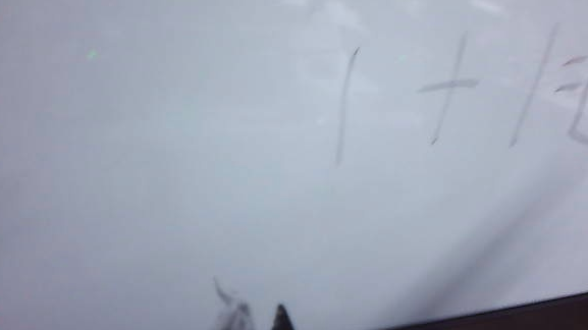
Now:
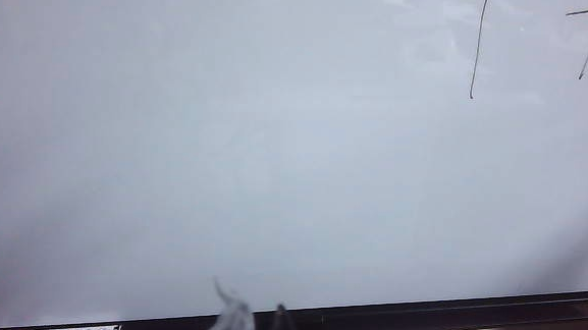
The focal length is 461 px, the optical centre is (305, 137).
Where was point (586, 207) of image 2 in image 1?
[441, 250]
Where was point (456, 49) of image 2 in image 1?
[321, 121]
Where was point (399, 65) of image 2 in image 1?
[267, 137]
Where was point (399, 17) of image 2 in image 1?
[265, 94]
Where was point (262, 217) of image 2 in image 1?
[129, 288]
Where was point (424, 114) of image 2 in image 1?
[293, 180]
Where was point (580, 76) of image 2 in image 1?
[433, 141]
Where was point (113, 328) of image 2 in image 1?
out of view
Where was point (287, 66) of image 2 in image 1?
[150, 142]
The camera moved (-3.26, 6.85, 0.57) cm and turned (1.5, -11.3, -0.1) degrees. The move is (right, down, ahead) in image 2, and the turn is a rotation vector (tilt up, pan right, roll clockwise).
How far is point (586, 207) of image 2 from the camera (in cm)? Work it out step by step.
In image 1: (441, 250)
Lens distortion: small
Without the rotation = (441, 250) rotated by (-1.5, 11.3, 0.1) degrees = (549, 273)
Shift in y = 273 - 207 = 66 px
Pixels from centre = 273 - 137 = 136 px
Depth = (focal length * move down - pixels from centre * move ahead) / shift = (461 * 6.85 - 136 * 0.57) / 66 = (3157.85 - 77.52) / 66 = 3080.33 / 66 = 46.7 cm
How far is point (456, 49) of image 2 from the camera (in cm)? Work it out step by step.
In image 1: (321, 121)
Lens distortion: small
Without the rotation = (321, 121) rotated by (-1.5, 11.3, 0.1) degrees = (414, 133)
Shift in y = 133 - 49 = 84 px
Pixels from centre = 133 - 137 = -4 px
Depth = (focal length * move down - pixels from centre * move ahead) / shift = (461 * 6.85 - (-4) * 0.57) / 84 = (3157.85 - (-2.28)) / 84 = 3160.13 / 84 = 37.6 cm
